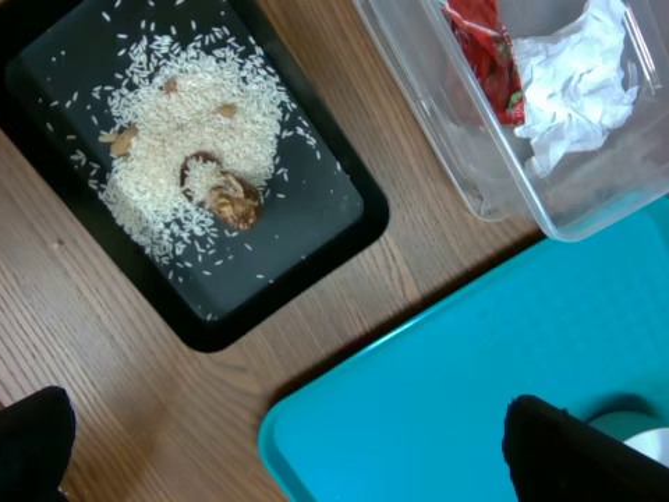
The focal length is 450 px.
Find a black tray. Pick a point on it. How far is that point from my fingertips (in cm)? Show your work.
Where the fingertips would meet: at (288, 412), depth ≈ 9.5 cm
Black tray: at (36, 53), depth ≈ 32.1 cm
Ahead = object depth − fingertip depth = 32.1 − 9.5 = 22.6 cm
Right of the fingertips ≈ -18.2 cm
Down from the fingertips ≈ -17.6 cm
Distance = √(ahead² + right² + down²) = √(22.6² + (-18.2)² + (-17.6)²) = 33.9 cm
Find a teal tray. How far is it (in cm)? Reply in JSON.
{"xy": [588, 326], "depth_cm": 40.6}
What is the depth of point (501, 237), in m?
0.38
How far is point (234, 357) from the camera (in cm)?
38.6
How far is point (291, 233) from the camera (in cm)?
36.6
